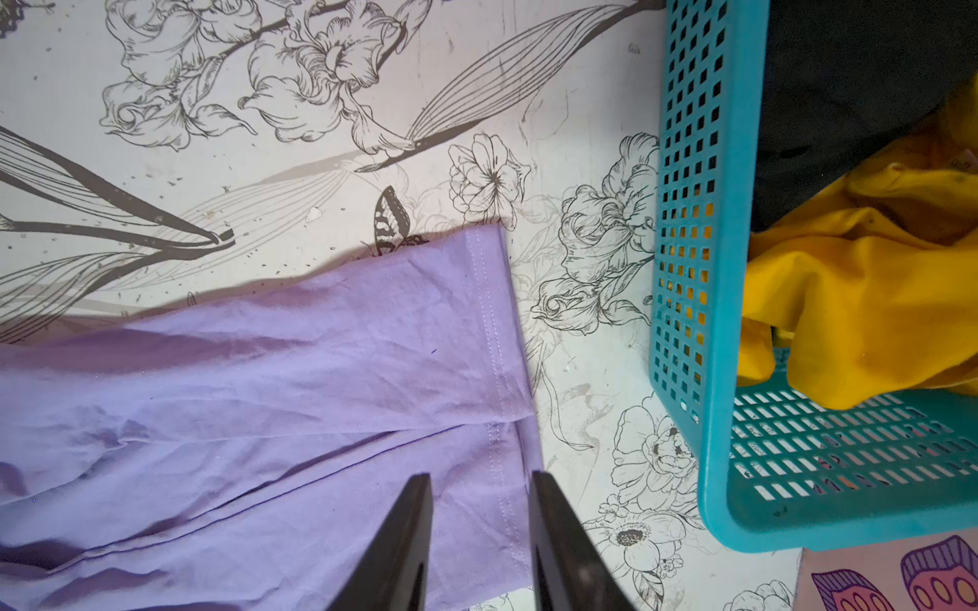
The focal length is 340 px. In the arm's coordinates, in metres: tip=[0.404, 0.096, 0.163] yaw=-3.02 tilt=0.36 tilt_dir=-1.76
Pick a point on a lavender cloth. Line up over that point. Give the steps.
Lavender cloth: pixel (215, 438)
Spot straight below the gripper: (459, 347)
Gap right in the image ~ -0.167 m
Gap up in the image ~ -0.057 m
Image right, in the arm's axes = (cos(yaw), sin(yaw)) = (cos(-3.02), sin(-3.02)) = (-0.993, -0.121)
Image up, in the arm's axes = (-sin(yaw), cos(yaw)) = (0.121, -0.993)
Move = gap right * image right + gap up * image up = -0.167 * (-0.993, -0.121) + (-0.057) * (0.121, -0.993) = (0.159, 0.077) m
Goal = tip + move = (0.404, 0.096) + (0.159, 0.077) = (0.563, 0.173) m
Length of the move = sqrt(0.159**2 + 0.077**2) = 0.177 m
Lined up before the move (within 0.02 m)? 0.177 >= 0.02, so no
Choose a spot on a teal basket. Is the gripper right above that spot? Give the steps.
Teal basket: pixel (813, 478)
Spot straight below the gripper: (459, 347)
Gap right in the image ~ 0.199 m
Gap up in the image ~ -0.055 m
Image right, in the arm's axes = (cos(yaw), sin(yaw)) = (cos(-3.02), sin(-3.02)) = (-0.993, -0.121)
Image up, in the arm's axes = (-sin(yaw), cos(yaw)) = (0.121, -0.993)
Move = gap right * image right + gap up * image up = 0.199 * (-0.993, -0.121) + (-0.055) * (0.121, -0.993) = (-0.204, 0.031) m
Goal = tip + move = (0.404, 0.096) + (-0.204, 0.031) = (0.200, 0.127) m
Length of the move = sqrt((-0.204)**2 + 0.031**2) = 0.206 m
Lined up (within 0.02 m)? 0.206 >= 0.02, so no
